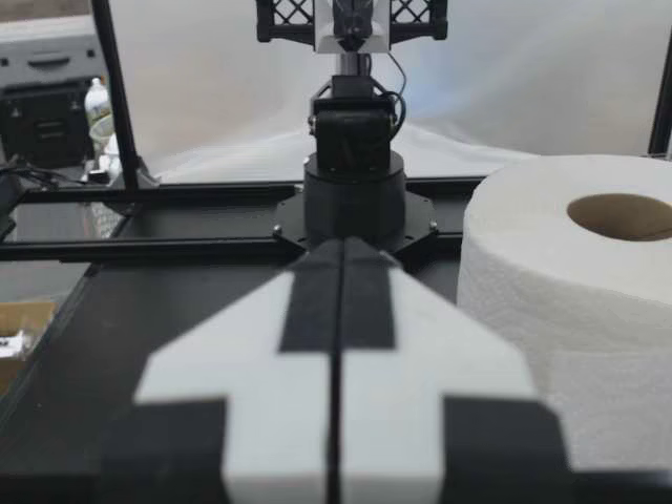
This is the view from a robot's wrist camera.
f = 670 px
The distance between the lens and the point at column 82, row 320 is 694 mm.
In the real scene, the point at column 108, row 250 and the point at column 148, row 350 are separated by 217 mm, point to point.
In this image, the depth of the point at column 148, row 350 is roughly 644 mm.
